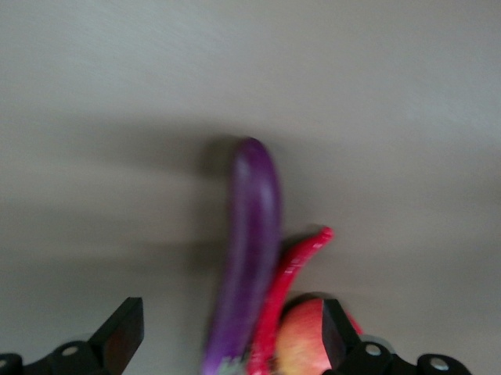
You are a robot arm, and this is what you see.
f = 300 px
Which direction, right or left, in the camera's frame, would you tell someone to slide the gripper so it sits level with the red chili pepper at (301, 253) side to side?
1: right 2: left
1
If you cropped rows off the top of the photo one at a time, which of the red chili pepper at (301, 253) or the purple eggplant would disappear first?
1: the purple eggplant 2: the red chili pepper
1
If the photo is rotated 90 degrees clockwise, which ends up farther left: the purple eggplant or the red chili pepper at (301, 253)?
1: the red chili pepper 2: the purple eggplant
1
